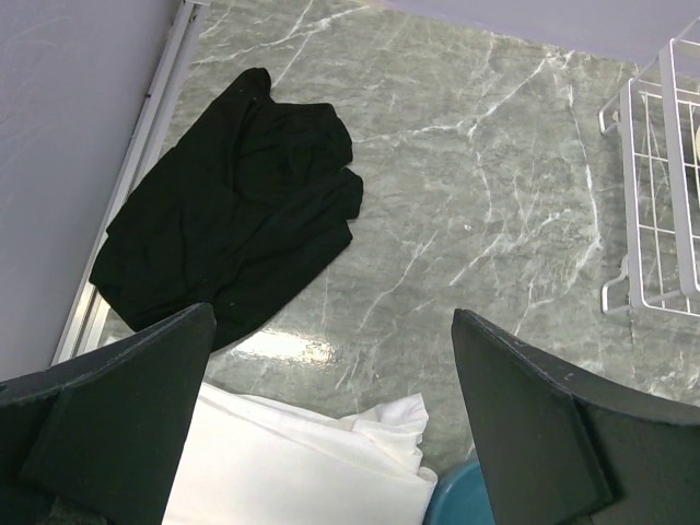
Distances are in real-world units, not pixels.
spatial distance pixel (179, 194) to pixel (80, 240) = 105 millimetres
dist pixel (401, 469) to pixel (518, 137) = 378 millimetres
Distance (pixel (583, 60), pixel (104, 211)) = 591 millimetres
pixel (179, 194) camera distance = 392 millimetres
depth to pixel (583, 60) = 537 millimetres
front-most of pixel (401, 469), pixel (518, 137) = Pixel (401, 469)
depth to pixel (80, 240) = 397 millimetres
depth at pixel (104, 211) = 428 millimetres
